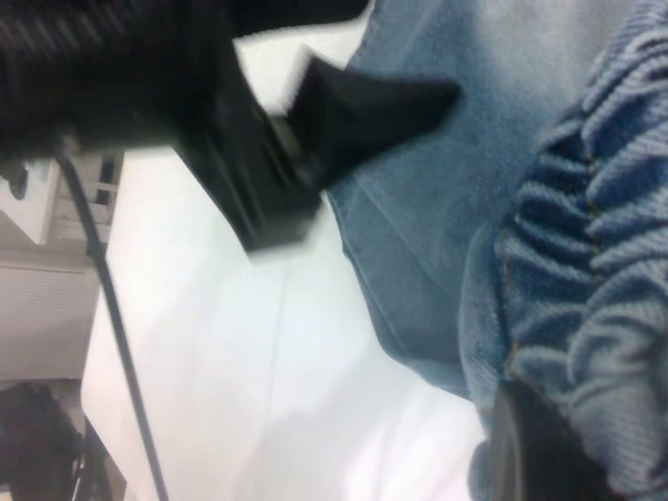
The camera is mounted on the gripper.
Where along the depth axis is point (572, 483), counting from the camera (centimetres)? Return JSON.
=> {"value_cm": 8.9}
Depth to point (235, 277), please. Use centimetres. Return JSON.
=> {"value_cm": 56.0}
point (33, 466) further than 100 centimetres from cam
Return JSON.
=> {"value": true}
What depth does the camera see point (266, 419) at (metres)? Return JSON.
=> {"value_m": 0.504}
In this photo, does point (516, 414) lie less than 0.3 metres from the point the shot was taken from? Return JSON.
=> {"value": true}
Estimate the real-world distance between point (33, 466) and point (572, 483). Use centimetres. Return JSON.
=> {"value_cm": 282.3}
